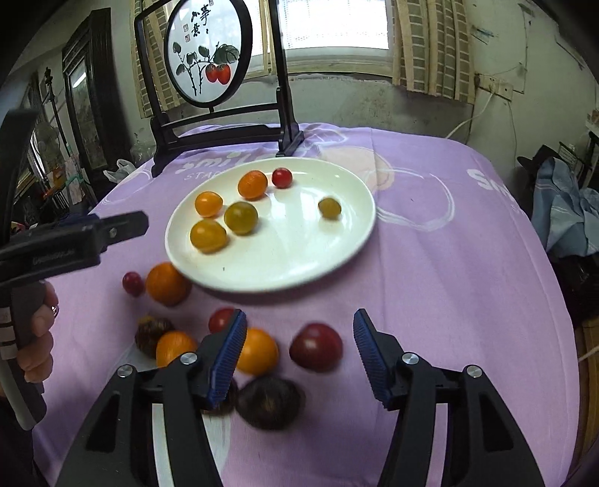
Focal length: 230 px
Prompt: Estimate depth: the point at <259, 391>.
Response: Approximately 0.138 metres.

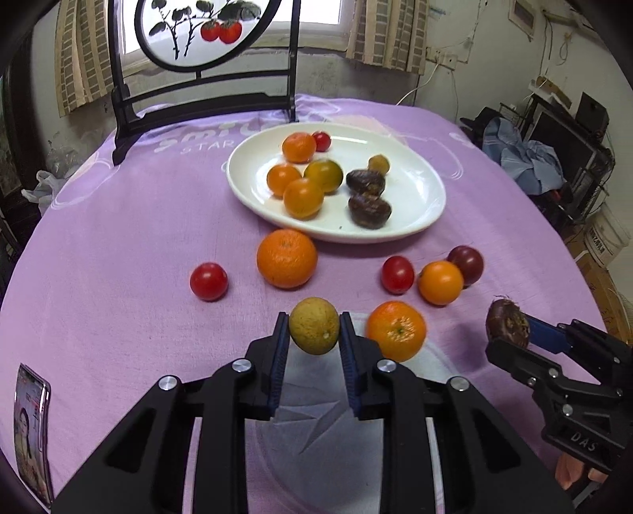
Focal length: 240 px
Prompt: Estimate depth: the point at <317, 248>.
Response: Approximately 0.220 metres.

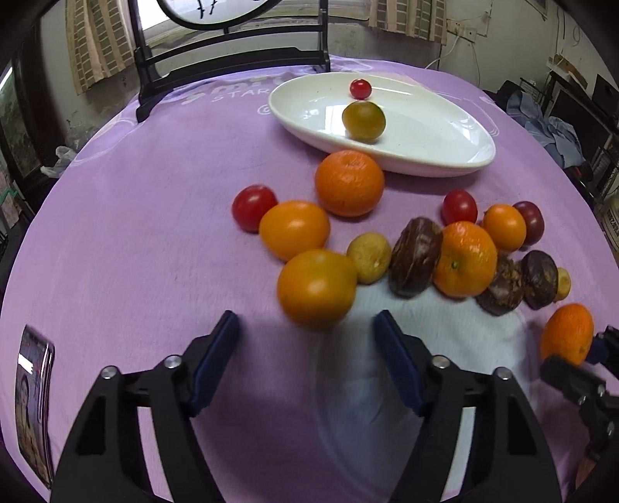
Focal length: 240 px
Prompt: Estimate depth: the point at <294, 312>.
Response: Approximately 0.101 metres.

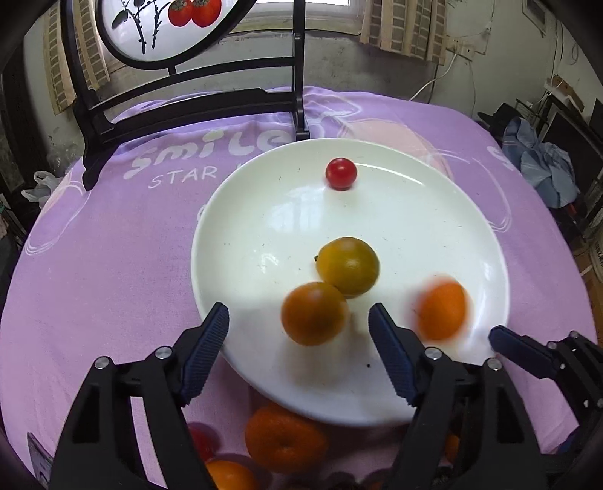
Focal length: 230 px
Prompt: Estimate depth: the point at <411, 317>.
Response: Approximately 0.148 metres.

